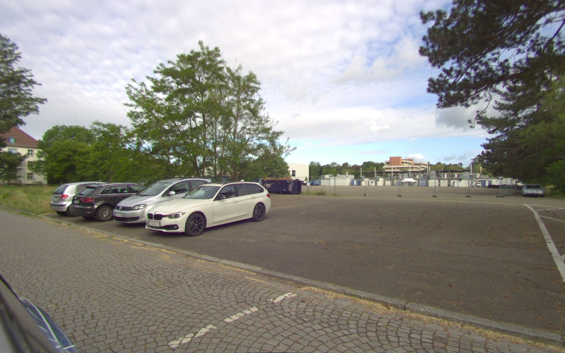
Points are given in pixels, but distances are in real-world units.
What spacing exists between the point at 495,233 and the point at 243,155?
15.9 m

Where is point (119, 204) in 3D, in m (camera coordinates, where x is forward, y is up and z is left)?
(9.94, -0.96, 5.37)

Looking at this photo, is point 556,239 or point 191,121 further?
point 191,121

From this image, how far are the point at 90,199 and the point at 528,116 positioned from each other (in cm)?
4887

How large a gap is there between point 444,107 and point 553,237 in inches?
164

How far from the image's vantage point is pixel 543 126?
30.3 meters

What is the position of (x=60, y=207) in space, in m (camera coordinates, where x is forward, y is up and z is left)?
(12.54, -1.32, 9.29)

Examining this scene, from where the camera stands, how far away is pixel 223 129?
2638 centimetres

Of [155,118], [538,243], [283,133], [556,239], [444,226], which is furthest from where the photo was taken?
[283,133]

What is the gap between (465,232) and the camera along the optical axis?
7965mm

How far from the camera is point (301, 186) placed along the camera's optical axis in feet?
111

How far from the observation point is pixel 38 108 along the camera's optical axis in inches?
2307

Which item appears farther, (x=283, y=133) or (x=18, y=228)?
(x=283, y=133)

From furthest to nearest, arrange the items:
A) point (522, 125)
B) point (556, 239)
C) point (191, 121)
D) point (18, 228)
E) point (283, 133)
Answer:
point (522, 125) > point (283, 133) > point (191, 121) > point (18, 228) > point (556, 239)

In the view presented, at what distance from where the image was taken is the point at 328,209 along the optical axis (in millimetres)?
13695

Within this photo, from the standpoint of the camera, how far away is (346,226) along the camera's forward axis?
30.3 ft

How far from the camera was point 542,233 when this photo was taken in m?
7.70

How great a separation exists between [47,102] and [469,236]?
8023 centimetres

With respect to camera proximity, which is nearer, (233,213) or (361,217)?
(233,213)

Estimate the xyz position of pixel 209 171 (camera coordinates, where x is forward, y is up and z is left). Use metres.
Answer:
(23.39, 0.30, 5.49)

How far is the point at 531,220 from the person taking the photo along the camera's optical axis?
380 inches

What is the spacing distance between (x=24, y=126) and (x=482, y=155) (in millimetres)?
80102

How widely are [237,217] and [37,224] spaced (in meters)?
7.81
